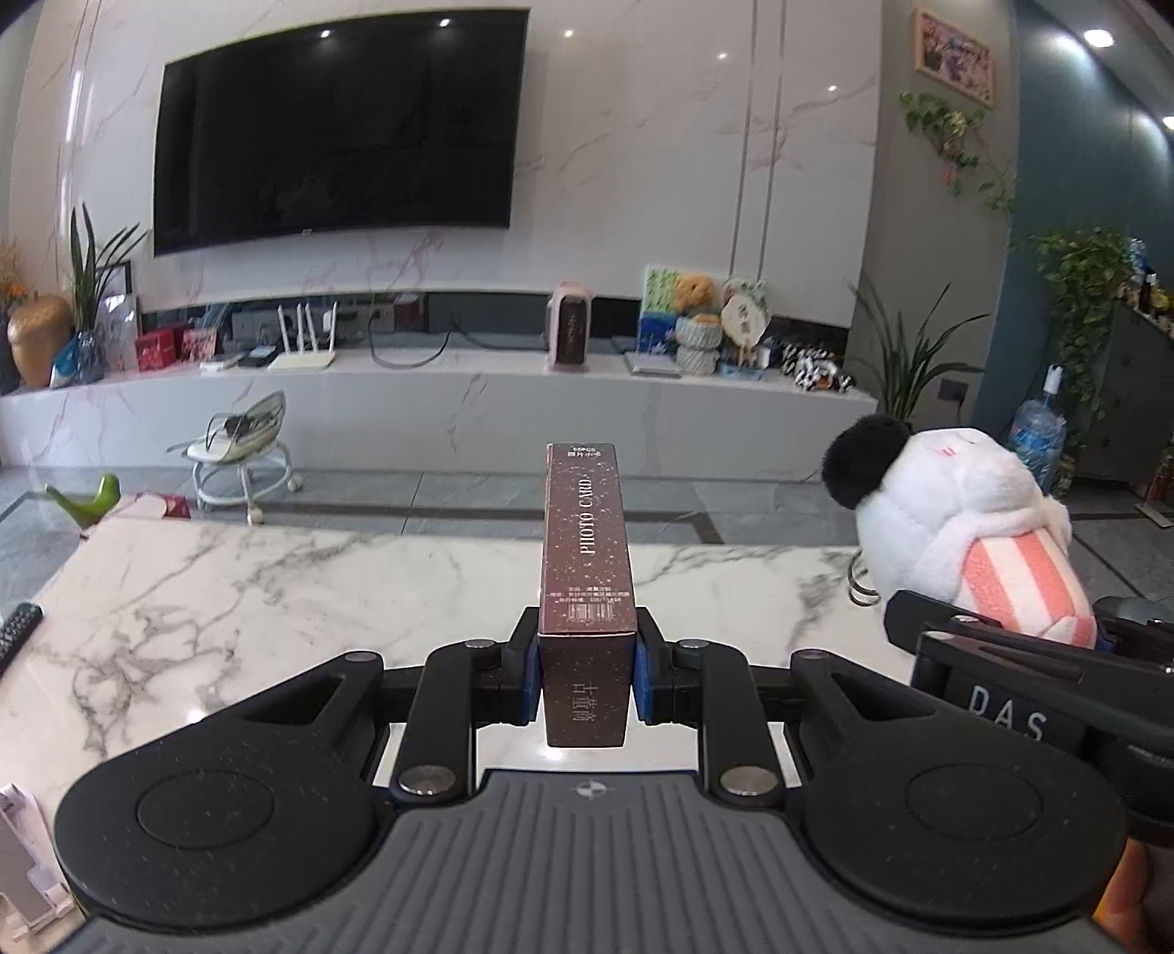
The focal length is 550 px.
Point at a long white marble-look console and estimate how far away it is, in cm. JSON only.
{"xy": [483, 412], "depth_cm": 149.7}
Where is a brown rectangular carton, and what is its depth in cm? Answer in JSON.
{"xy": [588, 604], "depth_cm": 12.1}
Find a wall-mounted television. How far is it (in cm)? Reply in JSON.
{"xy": [373, 120], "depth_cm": 120.4}
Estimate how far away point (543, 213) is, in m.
1.500
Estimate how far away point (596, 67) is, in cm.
128.5
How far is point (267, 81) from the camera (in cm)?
107.1
